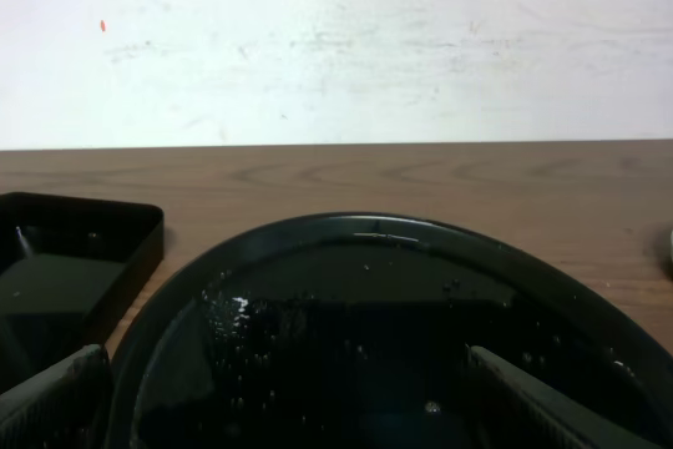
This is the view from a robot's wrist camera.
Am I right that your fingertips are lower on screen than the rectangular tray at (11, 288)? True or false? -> True.
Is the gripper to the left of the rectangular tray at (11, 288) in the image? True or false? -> False.
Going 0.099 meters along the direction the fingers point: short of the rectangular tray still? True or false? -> True.
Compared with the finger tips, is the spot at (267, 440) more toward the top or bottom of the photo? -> Bottom.
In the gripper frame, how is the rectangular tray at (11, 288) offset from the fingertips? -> 0.239 meters left, 0.133 meters down and 0.220 meters forward.
